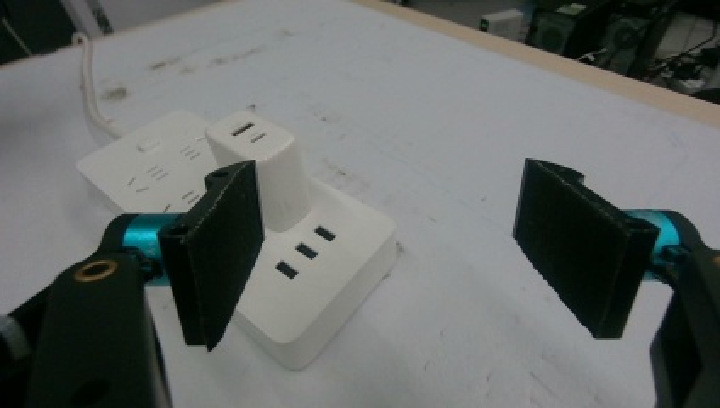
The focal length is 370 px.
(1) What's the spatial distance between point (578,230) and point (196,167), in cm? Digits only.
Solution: 22.1
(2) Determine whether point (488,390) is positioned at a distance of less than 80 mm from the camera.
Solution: No
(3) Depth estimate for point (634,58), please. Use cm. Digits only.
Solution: 131.7
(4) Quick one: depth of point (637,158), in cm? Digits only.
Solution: 26.1
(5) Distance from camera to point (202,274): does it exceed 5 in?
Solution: No
